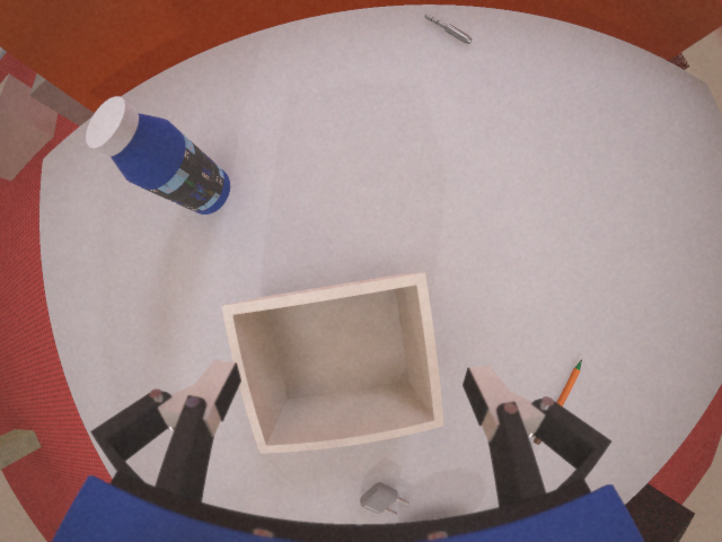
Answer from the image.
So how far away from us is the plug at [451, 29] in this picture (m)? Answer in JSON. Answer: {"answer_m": 0.237}
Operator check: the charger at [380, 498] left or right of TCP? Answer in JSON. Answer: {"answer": "right"}
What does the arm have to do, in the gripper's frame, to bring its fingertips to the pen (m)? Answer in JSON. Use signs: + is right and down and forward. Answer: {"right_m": 0.223, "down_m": 0.130, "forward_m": 0.094}
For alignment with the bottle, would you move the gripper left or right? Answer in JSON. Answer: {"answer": "left"}
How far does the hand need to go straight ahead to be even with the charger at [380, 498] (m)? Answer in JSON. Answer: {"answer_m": 0.044}
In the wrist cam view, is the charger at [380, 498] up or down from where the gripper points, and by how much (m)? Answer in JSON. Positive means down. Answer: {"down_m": 0.203}
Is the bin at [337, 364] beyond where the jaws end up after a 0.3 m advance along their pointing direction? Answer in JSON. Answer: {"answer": false}
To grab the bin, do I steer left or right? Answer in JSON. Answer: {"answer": "left"}
